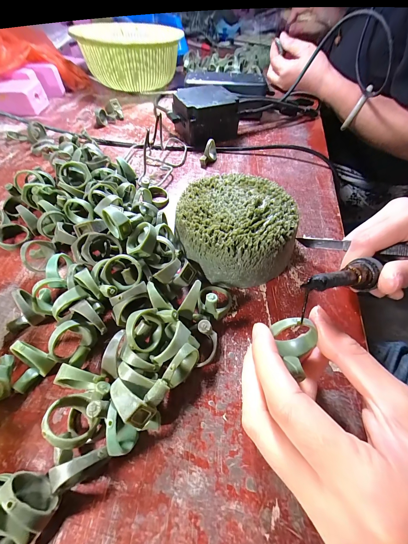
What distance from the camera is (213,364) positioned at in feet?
0.508

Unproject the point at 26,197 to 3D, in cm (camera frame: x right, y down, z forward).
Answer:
(-18.1, -7.6, 23.2)

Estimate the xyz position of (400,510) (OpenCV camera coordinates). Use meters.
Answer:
(0.059, 0.072, 0.069)

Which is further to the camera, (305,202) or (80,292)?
(305,202)

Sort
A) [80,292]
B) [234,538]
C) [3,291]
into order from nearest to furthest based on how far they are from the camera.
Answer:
[234,538]
[80,292]
[3,291]

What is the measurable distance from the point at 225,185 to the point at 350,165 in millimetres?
484

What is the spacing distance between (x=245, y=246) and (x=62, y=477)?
158 millimetres

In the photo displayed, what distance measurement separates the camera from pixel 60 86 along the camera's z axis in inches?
16.92

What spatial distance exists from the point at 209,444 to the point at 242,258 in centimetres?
11.8

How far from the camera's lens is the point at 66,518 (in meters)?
0.111

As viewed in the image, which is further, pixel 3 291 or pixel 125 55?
pixel 125 55

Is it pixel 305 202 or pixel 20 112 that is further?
pixel 20 112

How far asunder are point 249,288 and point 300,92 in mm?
384

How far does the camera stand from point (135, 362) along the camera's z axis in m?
0.132

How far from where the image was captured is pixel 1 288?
189 millimetres

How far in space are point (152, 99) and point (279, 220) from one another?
0.410 metres

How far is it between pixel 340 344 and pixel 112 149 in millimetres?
361

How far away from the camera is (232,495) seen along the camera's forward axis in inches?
4.61

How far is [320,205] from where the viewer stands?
0.257m

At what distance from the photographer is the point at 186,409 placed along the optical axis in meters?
0.140

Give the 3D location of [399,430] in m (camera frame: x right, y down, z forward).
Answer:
(0.077, 0.063, 0.090)

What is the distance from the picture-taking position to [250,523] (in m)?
0.111

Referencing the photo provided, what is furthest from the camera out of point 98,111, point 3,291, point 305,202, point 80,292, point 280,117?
point 280,117
